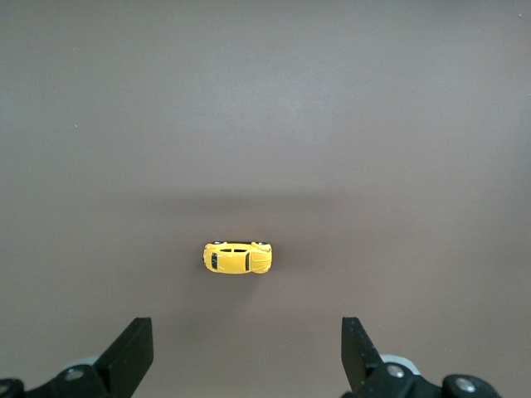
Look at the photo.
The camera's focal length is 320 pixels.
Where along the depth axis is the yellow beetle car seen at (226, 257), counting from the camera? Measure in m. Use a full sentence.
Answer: The estimated depth of the yellow beetle car seen at (226, 257) from the camera is 0.478 m.
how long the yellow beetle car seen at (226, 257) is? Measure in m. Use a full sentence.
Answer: The longest side of the yellow beetle car seen at (226, 257) is approximately 0.104 m.
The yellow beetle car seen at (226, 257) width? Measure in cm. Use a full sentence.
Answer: The true width of the yellow beetle car seen at (226, 257) is 4.7 cm.
